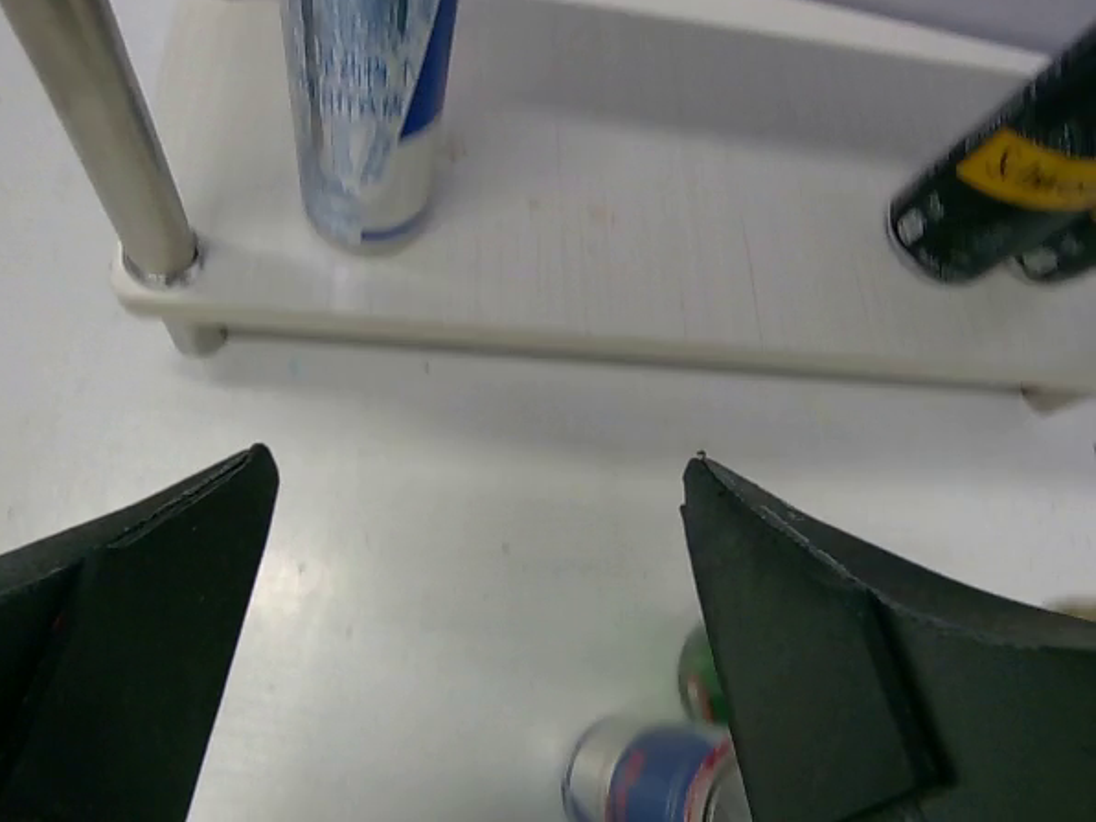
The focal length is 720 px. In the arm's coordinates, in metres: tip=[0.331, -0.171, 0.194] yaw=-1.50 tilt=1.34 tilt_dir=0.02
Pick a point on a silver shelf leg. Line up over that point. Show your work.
Silver shelf leg: pixel (92, 113)
Where the gripper would land: (406, 606)
Offset right in the picture ≈ -0.106 m
Offset up in the picture ≈ 0.102 m
Picture right, in the arm's axes = (cos(yaw), sin(yaw)) = (cos(-1.50), sin(-1.50)) = (0.071, -0.997)
Picture up, in the arm's axes = (-sin(yaw), cos(yaw)) = (0.997, 0.071)
Move = offset right * picture right + offset up * picture up = -0.106 * (0.071, -0.997) + 0.102 * (0.997, 0.071) = (0.094, 0.113) m
Goal = tip + move = (0.331, -0.171) + (0.094, 0.113) = (0.425, -0.058) m
Length of the move = sqrt(0.094^2 + 0.113^2) = 0.147 m
Lined up before moving (within 0.02 m)? 0.147 >= 0.02, so no
